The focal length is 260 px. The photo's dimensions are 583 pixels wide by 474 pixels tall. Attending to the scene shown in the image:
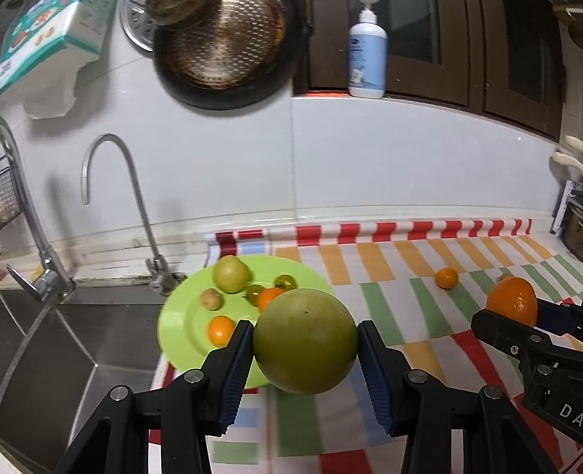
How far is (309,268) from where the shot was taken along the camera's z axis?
36.4cm

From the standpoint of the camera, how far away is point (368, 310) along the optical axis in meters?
0.312

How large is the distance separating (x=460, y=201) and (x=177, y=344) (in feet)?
1.757

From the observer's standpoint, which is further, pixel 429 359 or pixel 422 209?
pixel 422 209

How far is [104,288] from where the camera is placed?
400 millimetres

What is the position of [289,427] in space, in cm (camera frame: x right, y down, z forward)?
(-0.4, 16.6, 18.8)

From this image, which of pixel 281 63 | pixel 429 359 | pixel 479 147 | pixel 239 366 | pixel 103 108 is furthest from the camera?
pixel 479 147

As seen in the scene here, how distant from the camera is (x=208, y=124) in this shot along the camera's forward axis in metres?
0.367

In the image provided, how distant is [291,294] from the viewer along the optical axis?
0.364 feet

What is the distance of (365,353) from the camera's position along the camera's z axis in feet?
0.312

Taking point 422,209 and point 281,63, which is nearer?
point 281,63

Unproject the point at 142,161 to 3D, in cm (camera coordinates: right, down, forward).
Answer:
(-25.2, -13.1, 38.4)

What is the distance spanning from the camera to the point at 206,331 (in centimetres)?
26.3

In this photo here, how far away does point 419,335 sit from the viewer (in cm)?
26.7

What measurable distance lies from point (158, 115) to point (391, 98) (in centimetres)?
39.4

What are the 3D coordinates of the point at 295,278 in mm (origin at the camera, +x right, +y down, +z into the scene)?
(5, 56, 356)

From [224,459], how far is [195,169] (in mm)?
394

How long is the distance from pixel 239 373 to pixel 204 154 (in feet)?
1.226

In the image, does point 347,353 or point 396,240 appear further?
point 396,240

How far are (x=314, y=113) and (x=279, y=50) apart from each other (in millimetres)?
115

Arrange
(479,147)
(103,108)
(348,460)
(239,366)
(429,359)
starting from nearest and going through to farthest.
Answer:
(239,366) < (348,460) < (429,359) < (103,108) < (479,147)

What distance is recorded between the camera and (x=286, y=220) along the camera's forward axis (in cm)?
45.0

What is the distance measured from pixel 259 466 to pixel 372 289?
0.870 feet
